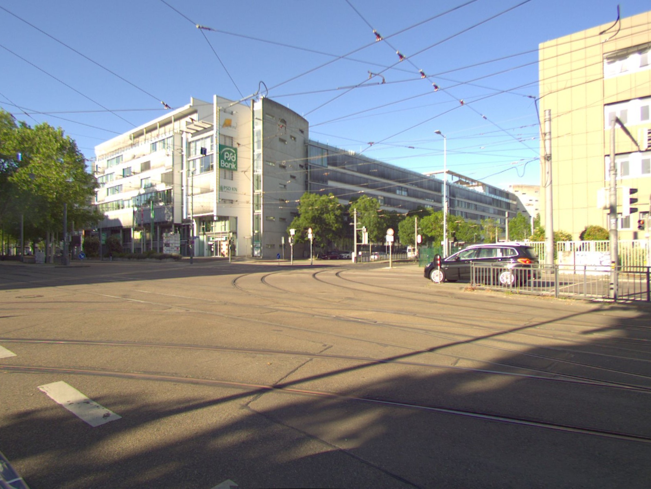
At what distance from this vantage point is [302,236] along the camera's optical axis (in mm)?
73441

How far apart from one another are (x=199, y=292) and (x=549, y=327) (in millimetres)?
12190

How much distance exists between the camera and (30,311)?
11.1 m

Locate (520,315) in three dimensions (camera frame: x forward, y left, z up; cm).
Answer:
(989, -460, -163)

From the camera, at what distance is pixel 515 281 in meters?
15.6

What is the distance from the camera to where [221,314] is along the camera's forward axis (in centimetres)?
1017

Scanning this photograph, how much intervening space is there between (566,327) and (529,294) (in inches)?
216

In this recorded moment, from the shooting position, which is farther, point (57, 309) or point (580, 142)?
point (580, 142)

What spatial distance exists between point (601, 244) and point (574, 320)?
76.4 feet

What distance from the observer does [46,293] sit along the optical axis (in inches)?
645

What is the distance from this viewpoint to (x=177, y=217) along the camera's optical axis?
239 feet

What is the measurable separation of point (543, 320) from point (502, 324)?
1.10 meters

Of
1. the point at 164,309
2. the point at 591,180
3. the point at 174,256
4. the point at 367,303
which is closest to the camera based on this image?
the point at 164,309

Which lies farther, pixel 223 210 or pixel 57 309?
pixel 223 210

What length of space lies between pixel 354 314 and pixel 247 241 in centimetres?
5875

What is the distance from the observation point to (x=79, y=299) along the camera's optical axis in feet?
45.9

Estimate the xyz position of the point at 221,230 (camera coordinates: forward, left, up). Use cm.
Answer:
(6583, 1707, 222)

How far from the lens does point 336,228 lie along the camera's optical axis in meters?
66.7

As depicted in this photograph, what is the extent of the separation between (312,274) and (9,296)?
16.4m

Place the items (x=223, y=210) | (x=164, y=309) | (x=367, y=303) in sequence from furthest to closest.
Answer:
(x=223, y=210), (x=367, y=303), (x=164, y=309)

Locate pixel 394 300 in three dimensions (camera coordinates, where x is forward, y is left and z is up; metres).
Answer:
(12.83, -2.14, -1.70)

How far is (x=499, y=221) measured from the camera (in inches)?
1975
